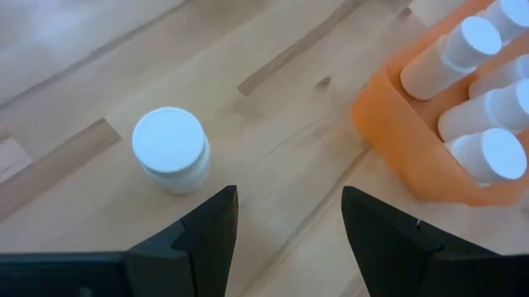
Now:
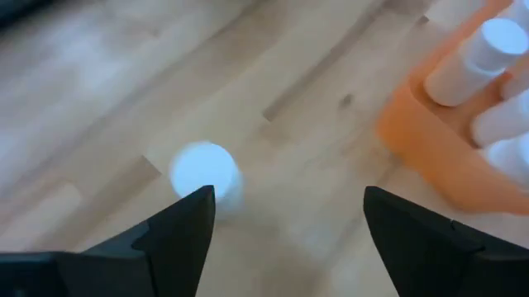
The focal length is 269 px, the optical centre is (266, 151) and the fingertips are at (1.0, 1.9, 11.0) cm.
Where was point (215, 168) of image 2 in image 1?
[182, 137]
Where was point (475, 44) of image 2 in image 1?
[453, 40]
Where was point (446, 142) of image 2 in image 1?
[416, 131]
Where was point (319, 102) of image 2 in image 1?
[296, 81]
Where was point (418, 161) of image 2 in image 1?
[386, 148]
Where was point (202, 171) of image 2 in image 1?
[167, 138]
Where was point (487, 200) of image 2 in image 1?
[446, 191]
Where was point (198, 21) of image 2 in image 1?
out of view
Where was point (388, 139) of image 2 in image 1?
[361, 124]
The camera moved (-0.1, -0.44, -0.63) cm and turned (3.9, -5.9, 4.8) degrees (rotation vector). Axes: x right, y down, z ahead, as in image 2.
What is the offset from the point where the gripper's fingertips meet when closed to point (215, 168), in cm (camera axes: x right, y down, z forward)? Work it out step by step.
Same point in image 1: (182, 137)
Lens distortion: small
With the camera's turn undone = (182, 137) rotated by (-3.9, 5.9, -4.8) degrees = (211, 161)
Parallax in y = 161 - 168 = -7 px, too small to triangulate
Depth ≈ 15.8 cm
Right of the camera = (x - centre x) · depth / focal length = (215 - 266) · 15.8 / 269 = -3.0 cm
Down from the camera = (y - centre y) · depth / focal length = (168 - 151) · 15.8 / 269 = 1.0 cm
From the fingertips = (right, down, depth) - fingertips = (-3.0, 1.0, 15.8) - (1.0, 1.9, 11.0) = (-4.0, -0.9, 4.8) cm
Would the fingertips close on that exact spot? no
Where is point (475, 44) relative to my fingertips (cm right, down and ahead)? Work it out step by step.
Same point in image 1: (453, 40)
Lens distortion: small
With the camera's turn undone = (453, 40) rotated by (-3.9, 5.9, -4.8) degrees = (481, 36)
Parallax in y = 36 - 44 = -8 px, too small to triangulate
Depth ≈ 20.3 cm
Right of the camera ≈ 16.0 cm
Down from the camera ≈ -8.2 cm
From the fingertips = (right, down, depth) - fingertips = (16.0, -8.2, 20.3) - (1.0, 1.9, 11.0) = (15.0, -10.1, 9.3) cm
Would the fingertips close on that exact spot? no
